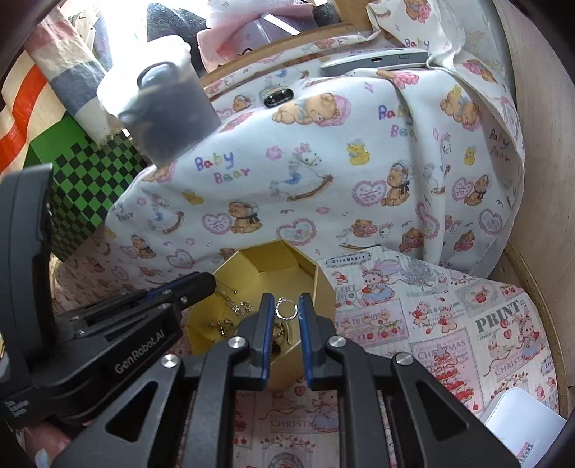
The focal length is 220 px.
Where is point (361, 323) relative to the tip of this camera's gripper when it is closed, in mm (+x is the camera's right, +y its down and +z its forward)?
(57, 26, 27)

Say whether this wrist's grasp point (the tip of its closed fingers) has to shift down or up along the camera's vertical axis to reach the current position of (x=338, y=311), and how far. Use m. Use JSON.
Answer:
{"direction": "down", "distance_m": 0.020}

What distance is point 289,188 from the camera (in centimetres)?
15.7

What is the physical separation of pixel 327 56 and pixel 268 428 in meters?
0.337

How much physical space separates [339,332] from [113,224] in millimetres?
249

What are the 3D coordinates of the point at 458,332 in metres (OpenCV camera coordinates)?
(0.134, 0.070, 0.122)

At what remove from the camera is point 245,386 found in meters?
0.066

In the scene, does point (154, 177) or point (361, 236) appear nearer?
point (154, 177)

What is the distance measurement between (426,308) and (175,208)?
0.232 m

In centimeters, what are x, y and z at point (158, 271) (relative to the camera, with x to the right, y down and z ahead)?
(-16.2, 3.6, 24.4)

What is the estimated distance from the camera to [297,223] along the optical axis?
0.190 metres

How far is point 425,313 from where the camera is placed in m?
0.145

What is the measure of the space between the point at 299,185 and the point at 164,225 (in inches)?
5.38

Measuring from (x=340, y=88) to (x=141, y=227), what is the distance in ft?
0.712

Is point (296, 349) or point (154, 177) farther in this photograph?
point (154, 177)

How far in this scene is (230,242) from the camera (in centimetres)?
20.6

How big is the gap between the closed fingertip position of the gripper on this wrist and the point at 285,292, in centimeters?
7.0

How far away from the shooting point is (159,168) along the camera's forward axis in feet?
0.527

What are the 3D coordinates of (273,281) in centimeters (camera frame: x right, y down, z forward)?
(-1.2, 3.8, 21.5)

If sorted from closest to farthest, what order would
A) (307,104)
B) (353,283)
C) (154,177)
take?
(307,104) → (154,177) → (353,283)

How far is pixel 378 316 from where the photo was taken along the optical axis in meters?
0.155

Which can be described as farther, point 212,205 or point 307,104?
point 212,205

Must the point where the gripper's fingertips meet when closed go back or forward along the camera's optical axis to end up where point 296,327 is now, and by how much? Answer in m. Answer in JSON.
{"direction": "forward", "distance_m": 0.039}

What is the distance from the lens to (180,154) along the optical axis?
0.502 feet

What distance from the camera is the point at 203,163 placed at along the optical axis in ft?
0.468

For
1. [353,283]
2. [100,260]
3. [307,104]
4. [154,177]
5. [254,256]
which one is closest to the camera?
[307,104]

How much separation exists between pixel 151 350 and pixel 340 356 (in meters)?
0.079
